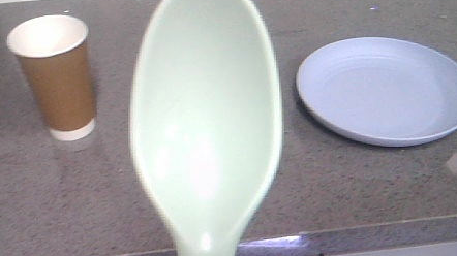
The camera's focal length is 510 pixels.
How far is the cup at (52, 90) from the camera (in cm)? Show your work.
True span ≈ 14.7 cm
Endpoints: (45, 15), (57, 140)
Span in pixels = √((57 − 45)² + (140 − 15)²) = 126 px
Depth = focal length × true span ÷ span in pixels = 510 × 14.7 ÷ 126 = 59.5 cm
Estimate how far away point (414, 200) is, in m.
0.562
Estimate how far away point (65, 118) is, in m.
0.621
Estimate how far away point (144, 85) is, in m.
0.138
